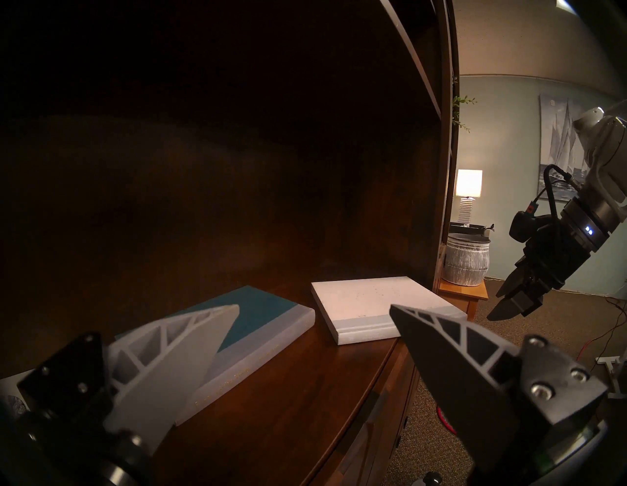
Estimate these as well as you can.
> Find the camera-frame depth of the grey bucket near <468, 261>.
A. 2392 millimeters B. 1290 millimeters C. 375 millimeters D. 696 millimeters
B
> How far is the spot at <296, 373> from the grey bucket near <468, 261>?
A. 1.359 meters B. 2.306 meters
A
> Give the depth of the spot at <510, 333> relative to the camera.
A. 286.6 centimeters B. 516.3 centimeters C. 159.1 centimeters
C
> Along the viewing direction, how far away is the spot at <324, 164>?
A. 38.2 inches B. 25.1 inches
B
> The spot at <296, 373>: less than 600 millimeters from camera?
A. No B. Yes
B
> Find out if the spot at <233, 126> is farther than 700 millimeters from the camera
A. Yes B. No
B
